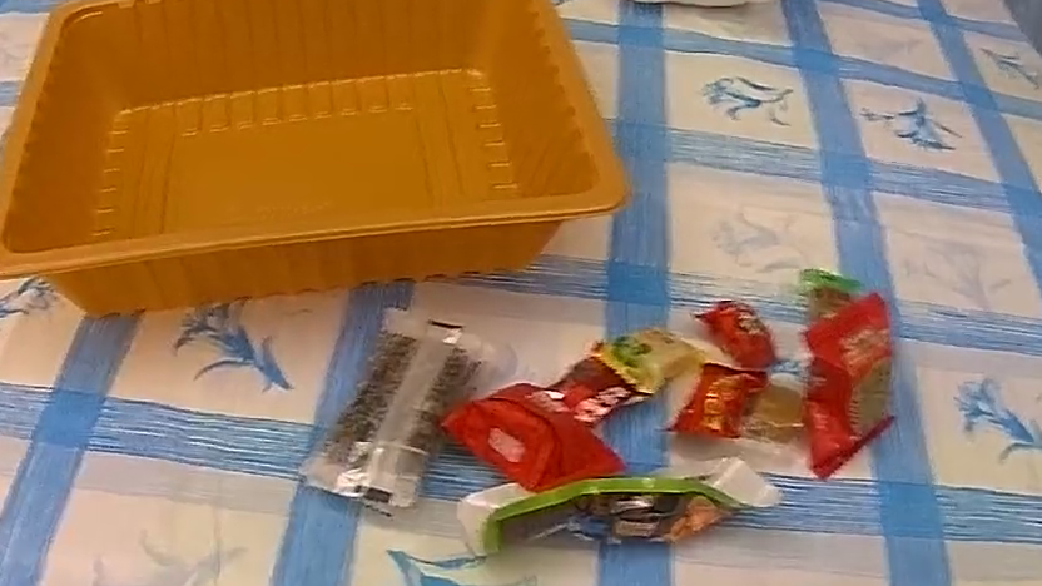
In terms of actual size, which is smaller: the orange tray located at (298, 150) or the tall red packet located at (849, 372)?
the tall red packet
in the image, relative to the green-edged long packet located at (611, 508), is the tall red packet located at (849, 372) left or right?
right
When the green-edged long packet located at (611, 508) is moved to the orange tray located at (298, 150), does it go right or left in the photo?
left
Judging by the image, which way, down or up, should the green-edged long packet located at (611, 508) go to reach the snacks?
up
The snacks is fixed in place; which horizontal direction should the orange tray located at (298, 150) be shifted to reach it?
right
